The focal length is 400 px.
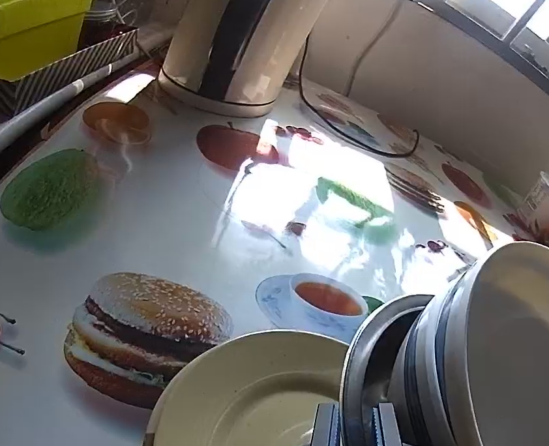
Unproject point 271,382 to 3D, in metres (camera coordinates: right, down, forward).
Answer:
(-0.003, 0.076, 0.182)

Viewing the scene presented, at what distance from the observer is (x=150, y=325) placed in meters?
0.21

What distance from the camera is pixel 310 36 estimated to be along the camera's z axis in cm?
62.7

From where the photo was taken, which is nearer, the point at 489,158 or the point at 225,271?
the point at 225,271

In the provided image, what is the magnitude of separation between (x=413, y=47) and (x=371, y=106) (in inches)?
5.16

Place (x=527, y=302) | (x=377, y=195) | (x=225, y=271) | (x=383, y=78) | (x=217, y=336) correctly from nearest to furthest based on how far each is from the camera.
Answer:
(x=527, y=302) → (x=217, y=336) → (x=225, y=271) → (x=377, y=195) → (x=383, y=78)

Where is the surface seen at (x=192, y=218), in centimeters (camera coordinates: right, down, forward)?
(-5.9, -0.5, 28.7)

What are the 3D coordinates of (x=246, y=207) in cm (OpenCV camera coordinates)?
(-2.2, -1.3, 31.7)

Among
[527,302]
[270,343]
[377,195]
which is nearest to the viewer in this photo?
[527,302]

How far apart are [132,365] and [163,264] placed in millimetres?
73

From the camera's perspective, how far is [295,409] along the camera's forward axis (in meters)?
0.18

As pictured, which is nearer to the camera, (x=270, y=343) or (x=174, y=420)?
(x=174, y=420)

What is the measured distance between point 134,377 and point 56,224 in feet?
0.39

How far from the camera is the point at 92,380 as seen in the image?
0.18 m

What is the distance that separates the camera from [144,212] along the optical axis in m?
0.27

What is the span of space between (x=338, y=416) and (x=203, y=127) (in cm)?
33.2

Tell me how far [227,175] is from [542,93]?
1.990 feet

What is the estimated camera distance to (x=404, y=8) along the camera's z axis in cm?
57.3

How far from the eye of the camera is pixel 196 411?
0.16m

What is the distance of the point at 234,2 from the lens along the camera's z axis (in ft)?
0.95

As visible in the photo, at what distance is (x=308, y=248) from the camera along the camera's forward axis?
1.010ft

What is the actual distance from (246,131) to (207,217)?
14.9cm

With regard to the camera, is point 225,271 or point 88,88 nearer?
point 225,271
